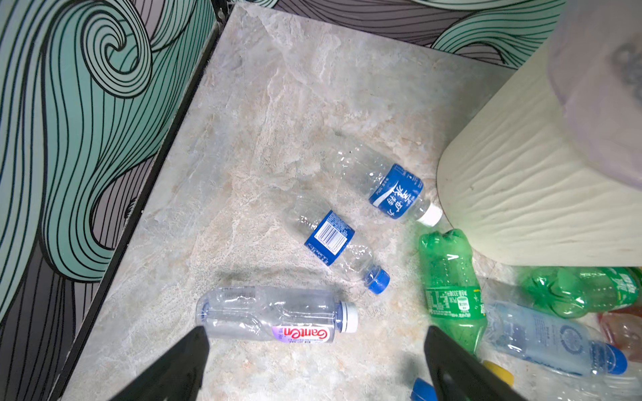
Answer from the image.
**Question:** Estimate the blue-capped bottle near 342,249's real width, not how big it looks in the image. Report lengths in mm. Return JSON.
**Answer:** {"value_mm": 53}

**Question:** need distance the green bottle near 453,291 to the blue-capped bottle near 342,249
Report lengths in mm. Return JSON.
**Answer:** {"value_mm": 138}

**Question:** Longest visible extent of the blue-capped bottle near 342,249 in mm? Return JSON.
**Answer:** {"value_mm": 173}

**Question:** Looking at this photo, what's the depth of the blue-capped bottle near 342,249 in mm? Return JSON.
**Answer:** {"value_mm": 269}

